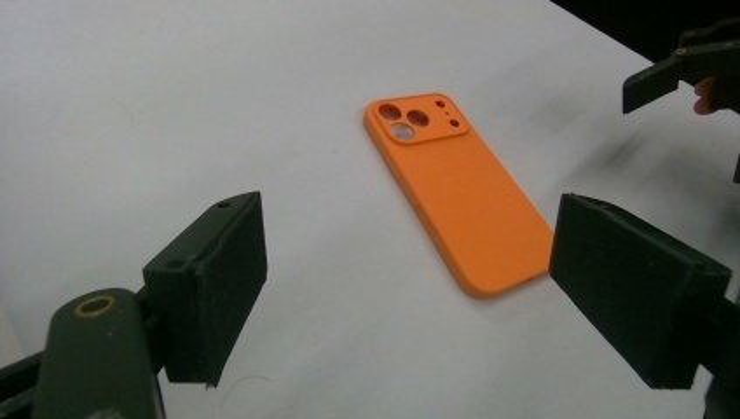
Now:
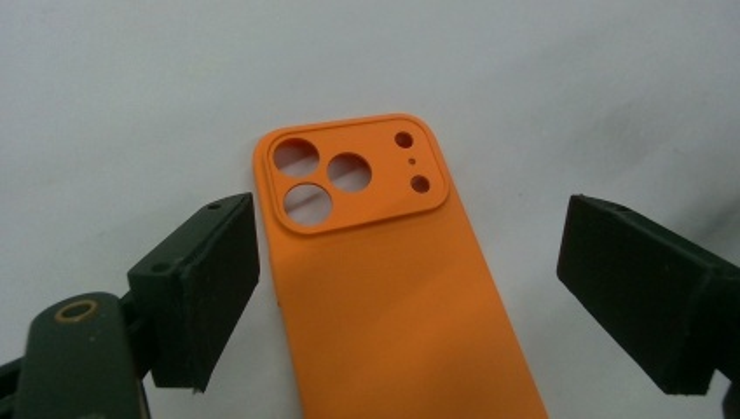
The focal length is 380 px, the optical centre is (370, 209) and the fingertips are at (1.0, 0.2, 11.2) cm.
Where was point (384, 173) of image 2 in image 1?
[435, 119]
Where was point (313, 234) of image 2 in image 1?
[409, 144]
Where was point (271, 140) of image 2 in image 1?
[375, 104]
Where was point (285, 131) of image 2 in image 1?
[380, 100]
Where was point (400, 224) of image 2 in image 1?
[449, 140]
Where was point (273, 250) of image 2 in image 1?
[391, 153]
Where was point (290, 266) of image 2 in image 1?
[403, 158]
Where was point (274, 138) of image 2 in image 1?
[376, 103]
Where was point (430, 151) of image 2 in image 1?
[454, 108]
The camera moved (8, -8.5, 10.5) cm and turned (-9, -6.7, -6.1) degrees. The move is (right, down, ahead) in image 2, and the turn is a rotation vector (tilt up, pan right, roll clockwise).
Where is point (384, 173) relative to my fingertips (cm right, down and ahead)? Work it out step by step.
Same point in image 1: (435, 119)
Lens distortion: small
Without the rotation = (435, 119) rotated by (9, 6.7, 6.1) degrees = (500, 60)
Parallax in x = 500 - 384 = 116 px
Pixels from centre = 500 - 370 = 130 px
Depth = (focal length × move right - pixels from centre × move ahead) / parallax = (380 × 8 - 130 × 10.5) / 116 = (3040 - 1365) / 116 = 1675 / 116 = 14.4 cm
Right of the camera = (x - centre x) × depth / focal length = (384 - 370) × 14.4 / 380 = 0.5 cm
Down from the camera = (y - centre y) × depth / focal length = (173 - 209) × 14.4 / 380 = -1.4 cm
From the fingertips = (right, down, depth) - fingertips = (0.5, -1.4, 14.4) - (1.0, 0.2, 11.2) = (-0.5, -1.6, 3.2) cm
Between the fingers? no
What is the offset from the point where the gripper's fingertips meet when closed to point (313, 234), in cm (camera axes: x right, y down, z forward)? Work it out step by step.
Same point in image 1: (409, 144)
Lens distortion: small
Without the rotation = (409, 144) rotated by (9, 6.7, 6.1) degrees = (468, 86)
Parallax in x = 468 - 313 = 155 px
Pixels from centre = 468 - 370 = 98 px
Depth = (focal length × move right - pixels from centre × move ahead) / parallax = (380 × 8 - 98 × 10.5) / 155 = (3040 - 1029) / 155 = 2011 / 155 = 13.0 cm
Right of the camera = (x - centre x) × depth / focal length = (313 - 370) × 13.0 / 380 = -1.9 cm
Down from the camera = (y - centre y) × depth / focal length = (234 - 209) × 13.0 / 380 = 0.9 cm
From the fingertips = (right, down, depth) - fingertips = (-1.9, 0.9, 13.0) - (1.0, 0.2, 11.2) = (-2.9, 0.7, 1.8) cm
Between the fingers? no
